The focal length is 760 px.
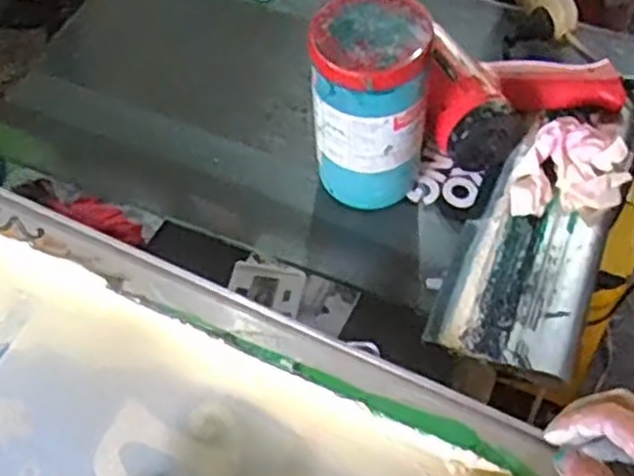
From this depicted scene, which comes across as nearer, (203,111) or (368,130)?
(368,130)

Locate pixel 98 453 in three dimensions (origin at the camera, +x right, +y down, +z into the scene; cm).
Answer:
(-15.8, 15.6, 55.3)

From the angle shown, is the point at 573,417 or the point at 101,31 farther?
the point at 101,31

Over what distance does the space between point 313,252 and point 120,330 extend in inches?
11.90

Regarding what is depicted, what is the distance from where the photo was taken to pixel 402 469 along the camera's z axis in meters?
0.542

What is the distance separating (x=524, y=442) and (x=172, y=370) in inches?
10.38

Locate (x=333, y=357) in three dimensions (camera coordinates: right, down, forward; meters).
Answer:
(0.013, 0.090, 0.569)

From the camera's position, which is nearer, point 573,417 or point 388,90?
point 573,417

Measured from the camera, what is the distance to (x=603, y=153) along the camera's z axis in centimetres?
64.8

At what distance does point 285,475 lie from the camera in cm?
54.4

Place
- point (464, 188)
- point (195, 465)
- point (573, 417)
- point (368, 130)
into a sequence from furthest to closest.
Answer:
1. point (464, 188)
2. point (368, 130)
3. point (195, 465)
4. point (573, 417)

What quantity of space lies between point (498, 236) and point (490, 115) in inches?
4.13

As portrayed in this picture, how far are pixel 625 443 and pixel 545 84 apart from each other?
0.392 metres

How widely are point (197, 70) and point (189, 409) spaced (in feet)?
1.469

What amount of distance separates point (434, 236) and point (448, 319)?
9.2 centimetres

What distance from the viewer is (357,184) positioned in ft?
2.261

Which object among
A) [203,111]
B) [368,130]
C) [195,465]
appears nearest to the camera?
[195,465]

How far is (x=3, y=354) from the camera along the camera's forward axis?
1.938 feet

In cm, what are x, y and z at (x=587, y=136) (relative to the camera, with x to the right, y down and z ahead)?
(23.6, -8.9, 65.5)

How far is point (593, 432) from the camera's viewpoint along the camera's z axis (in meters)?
0.441

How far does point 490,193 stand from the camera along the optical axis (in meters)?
0.689

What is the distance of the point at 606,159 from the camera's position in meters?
0.650

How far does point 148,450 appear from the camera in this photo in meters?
0.551
